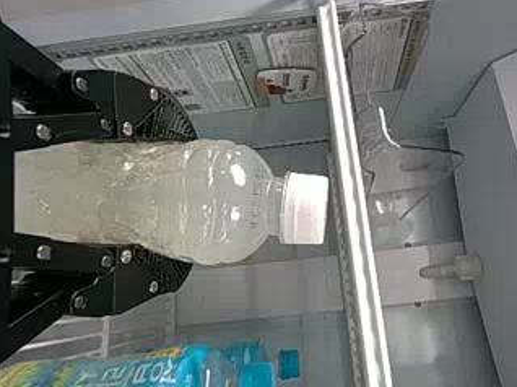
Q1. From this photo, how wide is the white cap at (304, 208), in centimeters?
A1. 1.8

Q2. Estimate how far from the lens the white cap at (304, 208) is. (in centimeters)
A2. 14.3

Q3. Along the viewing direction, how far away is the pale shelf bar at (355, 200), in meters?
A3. 0.235

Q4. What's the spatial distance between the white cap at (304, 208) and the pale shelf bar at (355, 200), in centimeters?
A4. 9.8

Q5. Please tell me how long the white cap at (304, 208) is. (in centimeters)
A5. 2.8

